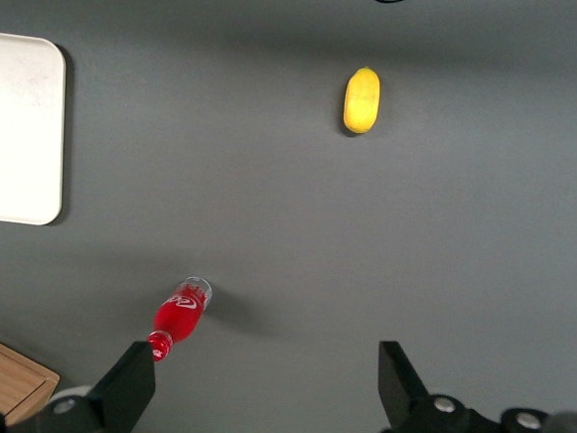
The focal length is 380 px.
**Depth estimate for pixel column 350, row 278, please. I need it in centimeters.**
60.1 centimeters or so.

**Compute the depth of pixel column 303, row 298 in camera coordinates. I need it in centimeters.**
It's 60.5 centimeters away.

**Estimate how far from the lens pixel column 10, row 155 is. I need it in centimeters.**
Around 56.3 centimeters.

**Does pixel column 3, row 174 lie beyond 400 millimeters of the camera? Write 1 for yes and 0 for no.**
1

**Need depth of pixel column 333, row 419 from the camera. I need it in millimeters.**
Around 638 millimeters.

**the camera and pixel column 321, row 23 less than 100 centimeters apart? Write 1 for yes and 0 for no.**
1

